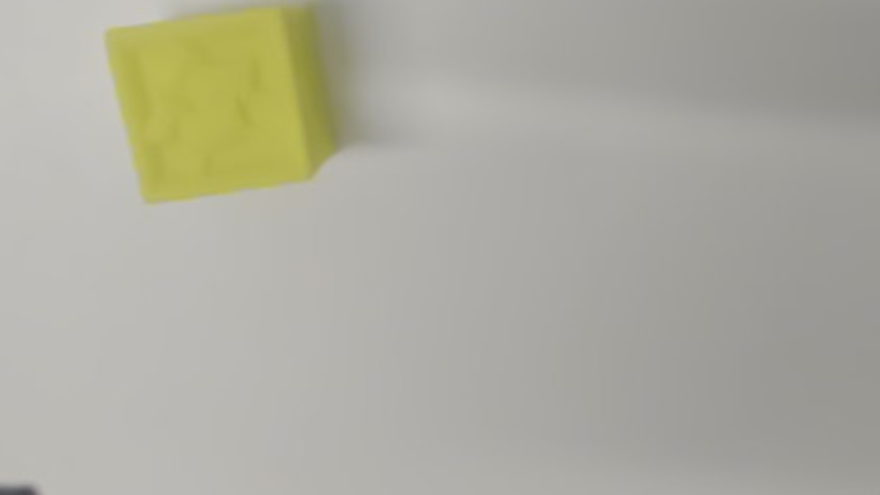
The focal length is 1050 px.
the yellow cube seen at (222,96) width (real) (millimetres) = 63
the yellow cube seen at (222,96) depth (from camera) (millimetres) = 322
